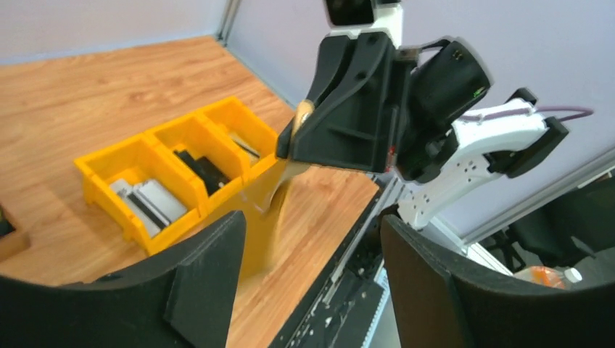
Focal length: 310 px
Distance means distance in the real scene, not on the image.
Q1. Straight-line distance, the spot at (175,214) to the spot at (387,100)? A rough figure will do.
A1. 45 centimeters.

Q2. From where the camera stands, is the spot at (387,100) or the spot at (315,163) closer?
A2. The spot at (315,163).

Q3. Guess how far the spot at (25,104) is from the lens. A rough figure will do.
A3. 55 centimeters.

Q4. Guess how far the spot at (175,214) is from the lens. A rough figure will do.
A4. 55 centimeters.

